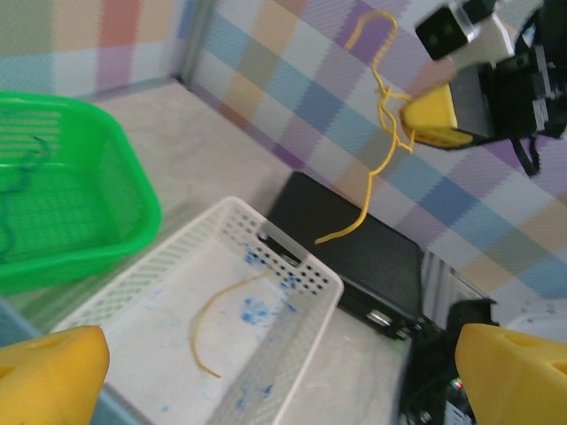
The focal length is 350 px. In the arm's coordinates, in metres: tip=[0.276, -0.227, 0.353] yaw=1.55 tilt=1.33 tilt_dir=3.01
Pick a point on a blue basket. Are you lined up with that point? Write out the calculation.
Blue basket: at (112, 411)
Going straight down, the gripper lands: below the image
Offset right in the image ~ -0.033 m
Offset up in the image ~ 0.056 m
Image right, in the arm's axes = (cos(yaw), sin(yaw)) = (cos(1.55), sin(1.55)) = (0.021, 1.000)
Image up, in the arm's axes = (-sin(yaw), cos(yaw)) = (-1.000, 0.021)
Move = offset right * image right + offset up * image up = -0.033 * (0.021, 1.000) + 0.056 * (-1.000, 0.021) = (-0.057, -0.032) m
Goal = tip + move = (0.276, -0.227) + (-0.057, -0.032) = (0.219, -0.259) m
Length of the move = sqrt((-0.057)**2 + (-0.032)**2) = 0.065 m
Lined up (within 0.02 m)? 0.065 >= 0.02, so no
